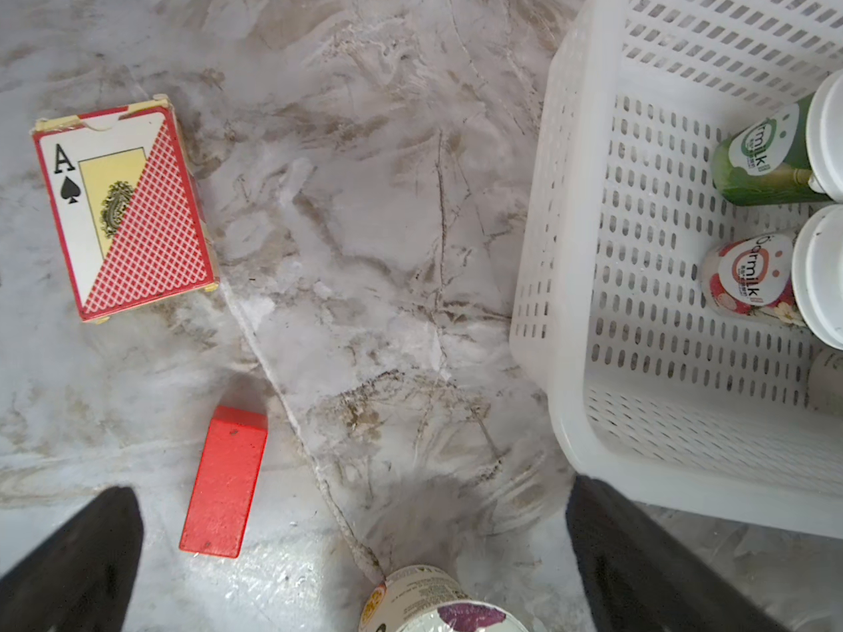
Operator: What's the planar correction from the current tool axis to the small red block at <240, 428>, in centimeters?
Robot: Move the gripper 5.5 centimeters left and 7.8 centimeters down.
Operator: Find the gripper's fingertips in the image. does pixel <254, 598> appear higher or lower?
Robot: Pixel <254, 598> is lower in the image.
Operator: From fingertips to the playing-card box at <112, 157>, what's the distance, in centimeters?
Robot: roughly 19.8 centimeters
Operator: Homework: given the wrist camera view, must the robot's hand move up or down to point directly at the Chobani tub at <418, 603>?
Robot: Down, in its own frame.
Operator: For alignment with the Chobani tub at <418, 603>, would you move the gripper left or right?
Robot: Should be right.
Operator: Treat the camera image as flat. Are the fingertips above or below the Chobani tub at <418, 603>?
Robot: In the camera image, the fingertips are above the Chobani tub at <418, 603>.
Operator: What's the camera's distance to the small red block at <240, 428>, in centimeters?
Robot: Maybe 21.3 centimeters.
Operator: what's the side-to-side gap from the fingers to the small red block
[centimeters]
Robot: 5.5 centimeters left, roughly.
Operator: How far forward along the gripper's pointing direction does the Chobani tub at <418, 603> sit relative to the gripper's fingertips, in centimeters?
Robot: Approximately 5.6 centimeters.
